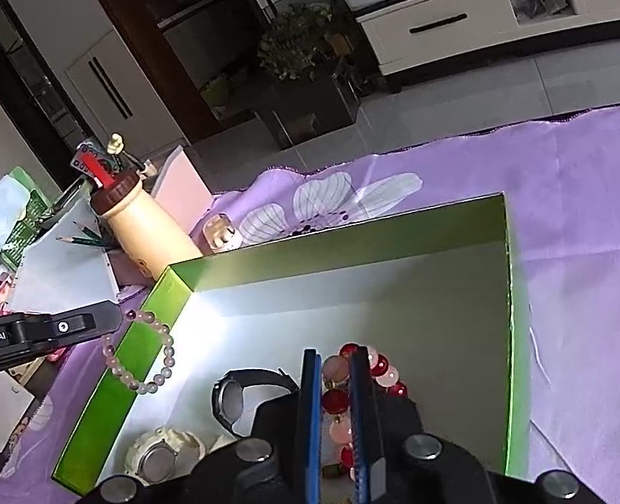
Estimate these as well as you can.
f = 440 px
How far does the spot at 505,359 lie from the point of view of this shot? I'd say 23.2 centimetres.
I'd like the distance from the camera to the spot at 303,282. I'd say 32.8 centimetres.
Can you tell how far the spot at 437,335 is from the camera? Looks like 27.1 centimetres.
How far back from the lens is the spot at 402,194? The spot at 402,194 sits about 40.9 centimetres away.
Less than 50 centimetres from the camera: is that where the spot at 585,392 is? Yes.
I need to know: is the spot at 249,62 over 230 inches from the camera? No.
